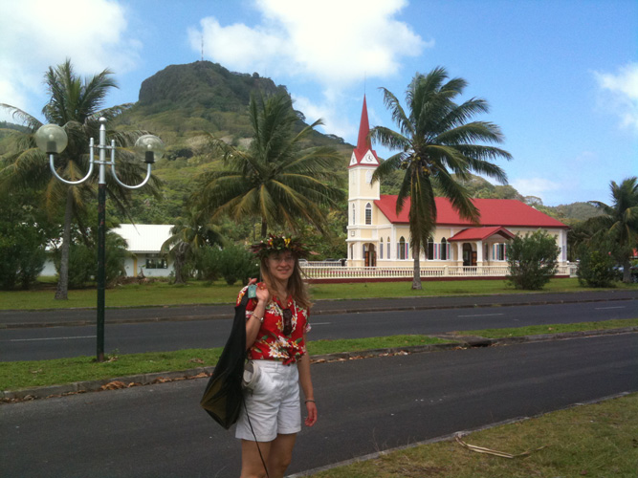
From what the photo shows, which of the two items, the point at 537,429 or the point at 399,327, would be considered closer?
the point at 537,429

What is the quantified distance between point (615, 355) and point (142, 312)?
1331 cm

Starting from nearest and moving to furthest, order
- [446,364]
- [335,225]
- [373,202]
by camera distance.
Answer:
[446,364] < [373,202] < [335,225]

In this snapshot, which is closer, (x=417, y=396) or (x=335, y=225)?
(x=417, y=396)

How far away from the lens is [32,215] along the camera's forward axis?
32.8 metres

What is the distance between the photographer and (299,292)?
12.8ft

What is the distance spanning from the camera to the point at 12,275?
3125 cm

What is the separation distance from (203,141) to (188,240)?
956 centimetres

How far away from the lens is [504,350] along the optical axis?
11.2 m

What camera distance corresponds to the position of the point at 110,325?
15.6 meters

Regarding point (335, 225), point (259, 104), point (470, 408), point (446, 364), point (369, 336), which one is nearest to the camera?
point (470, 408)

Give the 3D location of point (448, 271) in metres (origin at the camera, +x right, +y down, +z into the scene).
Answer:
(9.22, 2.29, 43.12)

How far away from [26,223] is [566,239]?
47.5 metres

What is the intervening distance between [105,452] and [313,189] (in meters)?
22.6

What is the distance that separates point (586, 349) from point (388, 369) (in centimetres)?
442

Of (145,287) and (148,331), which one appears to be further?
(145,287)

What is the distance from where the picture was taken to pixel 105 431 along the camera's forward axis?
5.99 metres

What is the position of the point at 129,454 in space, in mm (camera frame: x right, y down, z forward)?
(-1670, 1902, 5324)

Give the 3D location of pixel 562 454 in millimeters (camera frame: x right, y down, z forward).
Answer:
(2034, 1799, 5035)

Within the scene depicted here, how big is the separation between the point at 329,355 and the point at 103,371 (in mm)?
3570

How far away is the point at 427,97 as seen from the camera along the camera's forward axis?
98.3 ft

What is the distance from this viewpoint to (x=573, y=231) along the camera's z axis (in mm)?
62469

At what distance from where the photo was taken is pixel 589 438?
5.43 metres
